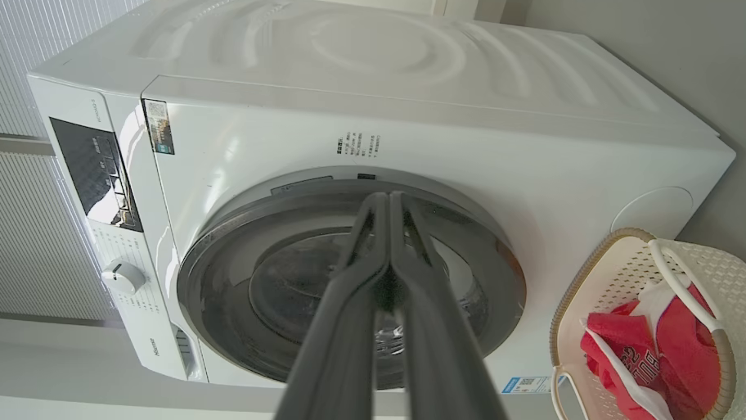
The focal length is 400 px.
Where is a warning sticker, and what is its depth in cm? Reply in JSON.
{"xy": [361, 142], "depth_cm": 45.3}
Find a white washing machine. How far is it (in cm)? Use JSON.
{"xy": [244, 108], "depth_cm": 43.2}
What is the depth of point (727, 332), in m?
0.34
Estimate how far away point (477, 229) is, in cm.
47.2
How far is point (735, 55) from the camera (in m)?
0.52
